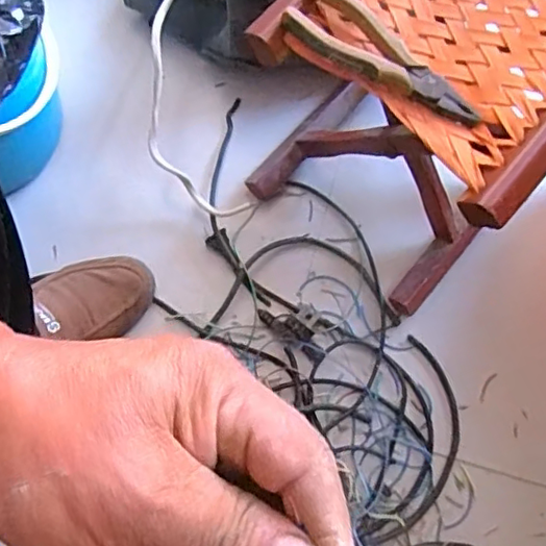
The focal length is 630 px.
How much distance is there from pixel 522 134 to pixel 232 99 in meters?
0.425

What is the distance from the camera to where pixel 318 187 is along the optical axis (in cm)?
77.2

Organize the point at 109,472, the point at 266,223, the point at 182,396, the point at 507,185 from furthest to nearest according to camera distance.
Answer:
the point at 266,223
the point at 507,185
the point at 182,396
the point at 109,472

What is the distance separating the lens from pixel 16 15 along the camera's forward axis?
53.9 centimetres

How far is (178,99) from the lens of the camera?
0.799 meters

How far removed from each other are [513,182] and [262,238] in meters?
0.347

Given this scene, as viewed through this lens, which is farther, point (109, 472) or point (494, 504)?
point (494, 504)

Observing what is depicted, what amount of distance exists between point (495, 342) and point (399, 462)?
0.180 metres

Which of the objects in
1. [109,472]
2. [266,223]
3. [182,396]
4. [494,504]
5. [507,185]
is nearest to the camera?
[109,472]

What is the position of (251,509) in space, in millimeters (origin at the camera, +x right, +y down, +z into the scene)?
(-7, 72, 194)

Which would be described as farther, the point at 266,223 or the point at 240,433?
the point at 266,223

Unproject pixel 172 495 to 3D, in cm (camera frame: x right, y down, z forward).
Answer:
(-2.8, 6.1, 17.4)

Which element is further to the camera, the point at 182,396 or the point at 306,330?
the point at 306,330

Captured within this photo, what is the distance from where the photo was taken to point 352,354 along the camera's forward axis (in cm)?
70.9

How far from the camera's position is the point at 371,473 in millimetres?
673

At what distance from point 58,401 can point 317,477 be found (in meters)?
0.080

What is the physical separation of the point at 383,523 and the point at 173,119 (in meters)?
0.534

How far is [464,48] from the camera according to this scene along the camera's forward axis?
1.671ft

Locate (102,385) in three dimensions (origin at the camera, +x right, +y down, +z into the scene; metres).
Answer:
(-0.050, 0.033, 0.183)

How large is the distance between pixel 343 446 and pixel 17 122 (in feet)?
1.554

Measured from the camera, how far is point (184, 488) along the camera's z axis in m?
0.180

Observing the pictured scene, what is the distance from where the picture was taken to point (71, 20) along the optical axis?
85.7 centimetres

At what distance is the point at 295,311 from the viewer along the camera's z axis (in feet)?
2.343
